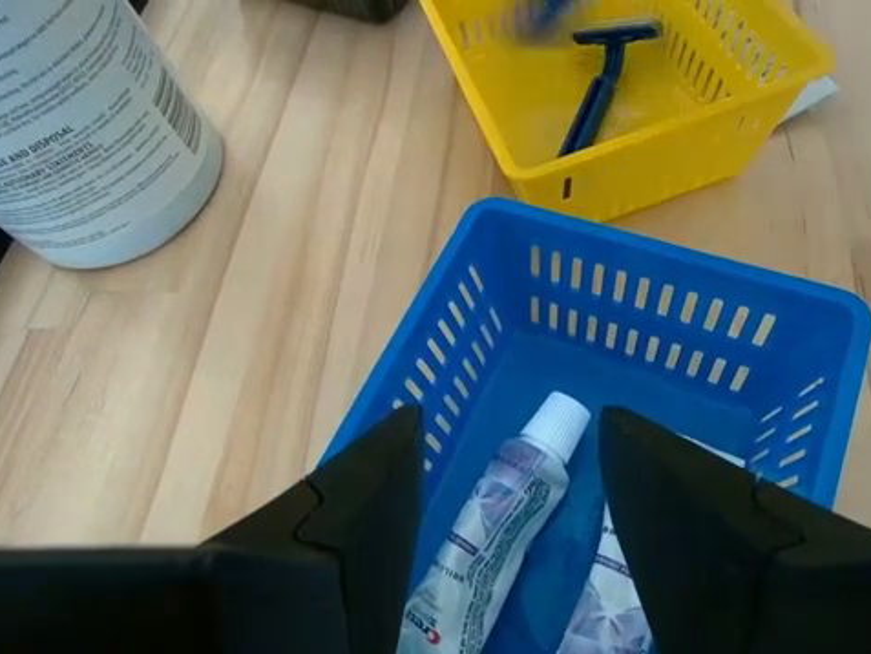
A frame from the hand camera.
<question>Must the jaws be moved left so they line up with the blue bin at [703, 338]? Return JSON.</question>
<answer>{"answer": false}</answer>
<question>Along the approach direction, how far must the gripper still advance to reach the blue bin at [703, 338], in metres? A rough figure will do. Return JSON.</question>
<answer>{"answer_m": 0.07}</answer>
